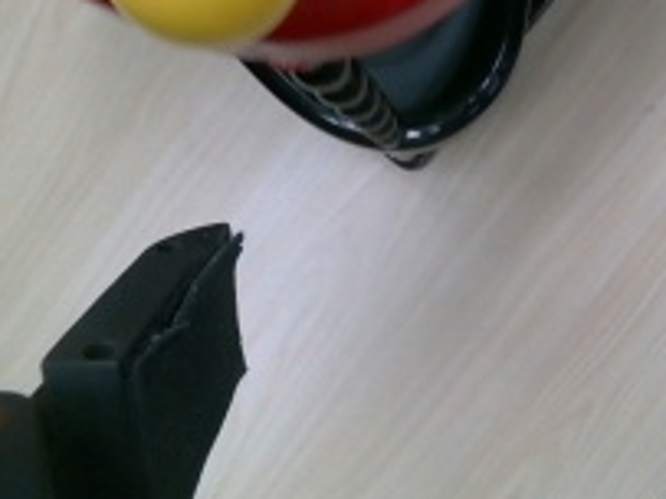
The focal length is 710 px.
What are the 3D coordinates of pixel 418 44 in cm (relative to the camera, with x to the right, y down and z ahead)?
(4.0, -9.6, 32.8)

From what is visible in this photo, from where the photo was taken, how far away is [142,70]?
0.463m

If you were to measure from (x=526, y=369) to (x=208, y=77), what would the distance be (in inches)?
10.63

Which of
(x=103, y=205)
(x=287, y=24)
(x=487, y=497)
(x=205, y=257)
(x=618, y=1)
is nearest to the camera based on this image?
(x=205, y=257)

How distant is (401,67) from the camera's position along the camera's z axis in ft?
1.084

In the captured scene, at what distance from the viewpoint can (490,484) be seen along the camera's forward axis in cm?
44.0

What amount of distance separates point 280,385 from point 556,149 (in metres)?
0.226

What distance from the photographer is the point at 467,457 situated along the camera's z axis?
1.449 feet

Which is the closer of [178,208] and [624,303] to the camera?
[624,303]

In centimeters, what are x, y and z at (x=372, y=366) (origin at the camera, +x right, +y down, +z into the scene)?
(2.6, 7.3, 44.9)

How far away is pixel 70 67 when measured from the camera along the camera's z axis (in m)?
0.471

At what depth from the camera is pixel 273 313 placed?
0.458m

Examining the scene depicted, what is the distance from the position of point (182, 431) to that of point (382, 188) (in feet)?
1.205

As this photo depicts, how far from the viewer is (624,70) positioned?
40.9 cm

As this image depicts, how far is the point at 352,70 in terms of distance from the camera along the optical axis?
0.705 feet

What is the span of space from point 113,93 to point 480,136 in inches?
9.31

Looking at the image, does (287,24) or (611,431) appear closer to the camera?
(287,24)

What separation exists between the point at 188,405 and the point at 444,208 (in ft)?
1.194

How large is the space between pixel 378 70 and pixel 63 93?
0.243 m

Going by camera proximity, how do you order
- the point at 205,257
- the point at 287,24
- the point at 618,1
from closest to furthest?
the point at 205,257, the point at 287,24, the point at 618,1

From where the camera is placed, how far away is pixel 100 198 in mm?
474

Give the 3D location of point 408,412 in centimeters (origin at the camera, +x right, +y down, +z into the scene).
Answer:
(4.8, 10.1, 44.7)

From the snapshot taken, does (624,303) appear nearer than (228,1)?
No
